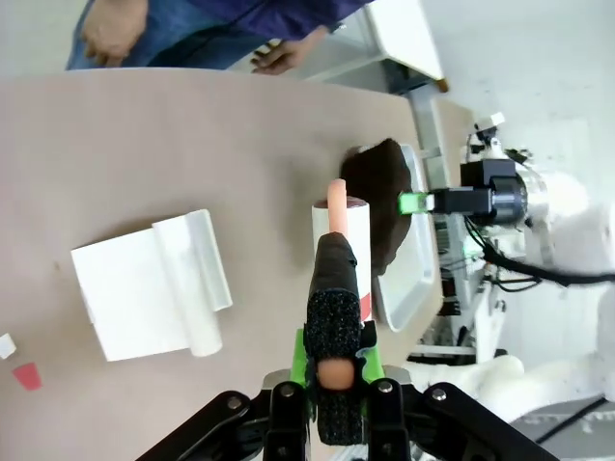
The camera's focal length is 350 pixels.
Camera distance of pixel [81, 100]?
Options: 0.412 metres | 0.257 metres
0.257 metres
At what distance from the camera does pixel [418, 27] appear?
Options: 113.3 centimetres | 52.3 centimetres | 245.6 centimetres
113.3 centimetres
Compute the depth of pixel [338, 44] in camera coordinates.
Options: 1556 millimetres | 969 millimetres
1556 millimetres
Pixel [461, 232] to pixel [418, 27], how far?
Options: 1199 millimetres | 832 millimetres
1199 millimetres
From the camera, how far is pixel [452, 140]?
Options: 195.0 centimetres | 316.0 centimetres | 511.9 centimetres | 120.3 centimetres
195.0 centimetres
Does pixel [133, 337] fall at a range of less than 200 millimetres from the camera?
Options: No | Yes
No
